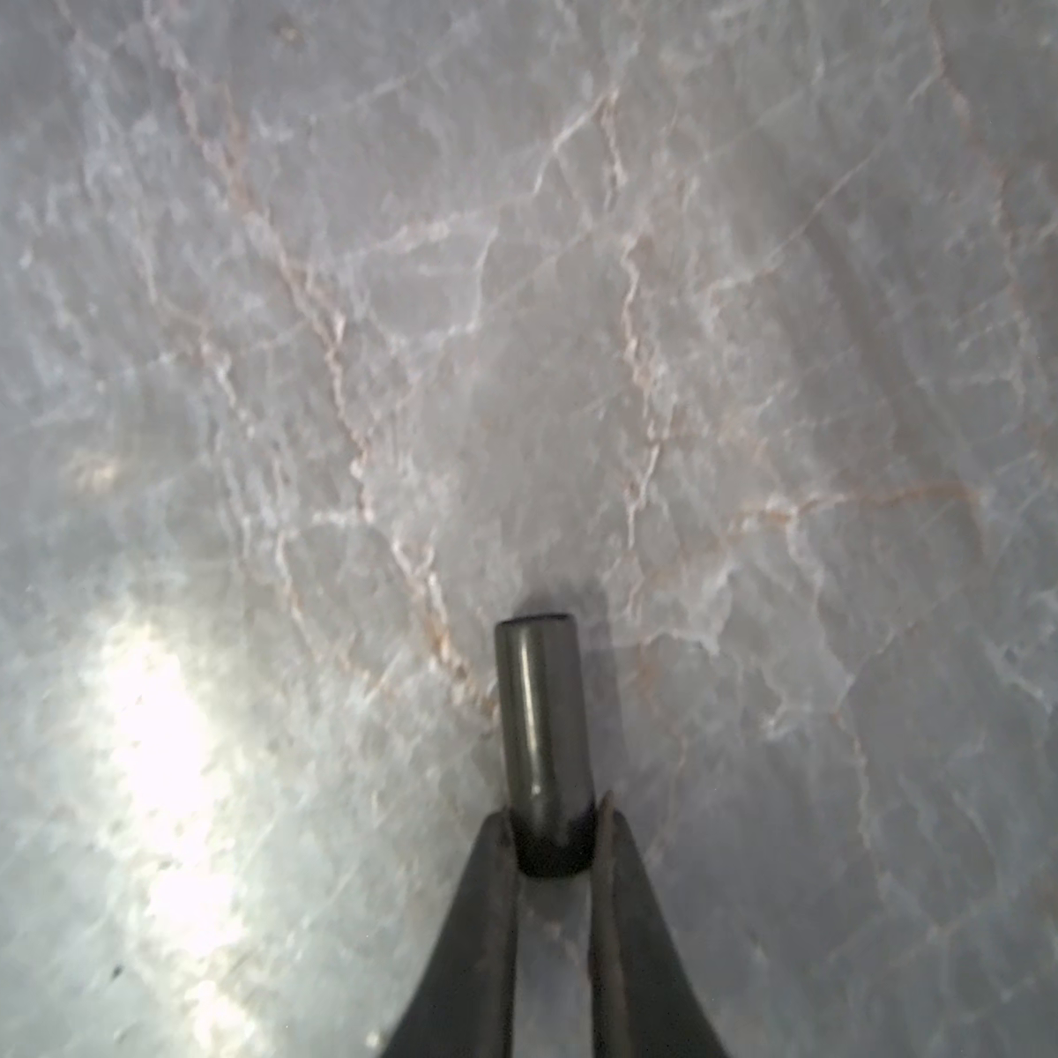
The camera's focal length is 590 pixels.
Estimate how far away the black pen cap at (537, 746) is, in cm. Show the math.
Physical size: about 1.3 cm
Opposite edges: (503, 750), (588, 741)
Size in the image = sqrt((588 - 503)^2 + (750 - 741)^2) = 85 px
Depth = focal length * physical size / size in the image = 590 * 1.3 / 85 = 9.0 cm
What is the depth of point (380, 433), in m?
0.099
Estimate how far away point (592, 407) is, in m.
0.101
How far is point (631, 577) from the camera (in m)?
0.101
